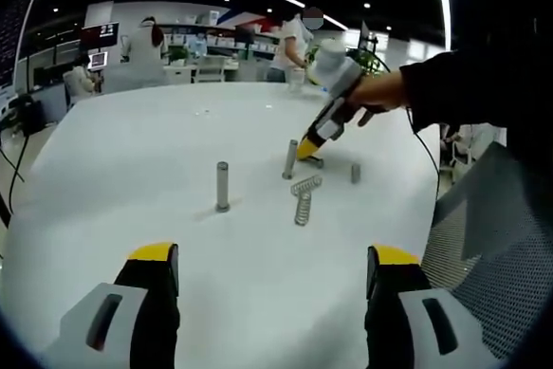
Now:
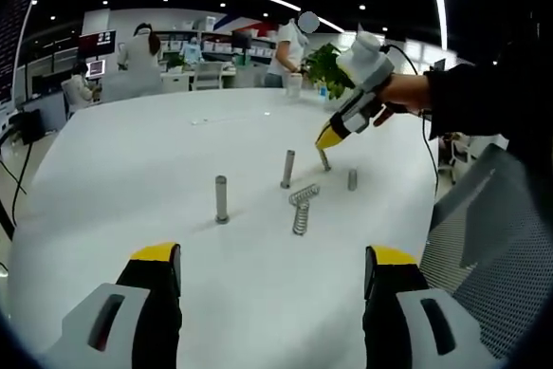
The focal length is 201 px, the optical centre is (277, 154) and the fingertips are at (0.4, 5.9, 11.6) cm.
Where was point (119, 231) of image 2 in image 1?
[119, 221]
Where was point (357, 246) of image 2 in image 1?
[359, 238]
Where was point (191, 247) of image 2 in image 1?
[190, 235]
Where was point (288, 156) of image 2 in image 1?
[291, 146]
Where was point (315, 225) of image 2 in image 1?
[316, 217]
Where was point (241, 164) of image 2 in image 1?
[243, 153]
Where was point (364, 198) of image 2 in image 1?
[367, 191]
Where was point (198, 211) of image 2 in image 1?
[199, 198]
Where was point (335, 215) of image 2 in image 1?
[337, 208]
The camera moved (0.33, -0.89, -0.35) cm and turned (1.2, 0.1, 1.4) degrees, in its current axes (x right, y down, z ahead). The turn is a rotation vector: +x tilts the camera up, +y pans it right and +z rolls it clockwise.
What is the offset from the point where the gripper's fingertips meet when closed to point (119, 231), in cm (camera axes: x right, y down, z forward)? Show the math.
In image 1: (119, 221)
Lens distortion: too large to triangulate
Depth by eye ≈ 16.6 cm
Right of the camera ≈ -18.1 cm
Down from the camera ≈ 8.9 cm
Offset = (right, down, depth) − fingertips = (-18.1, 8.9, 16.6) − (0.4, 5.9, 11.6) = (-18.5, 3.0, 5.0) cm
Would the fingertips close on that exact spot? no
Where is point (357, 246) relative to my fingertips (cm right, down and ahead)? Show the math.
In image 1: (359, 238)
Lens distortion: too large to triangulate
Depth by eye ≈ 20.5 cm
Right of the camera ≈ 9.4 cm
Down from the camera ≈ 10.7 cm
Offset = (right, down, depth) − fingertips = (9.4, 10.7, 20.5) − (0.4, 5.9, 11.6) = (9.0, 4.8, 8.9) cm
Would the fingertips close on that exact spot? no
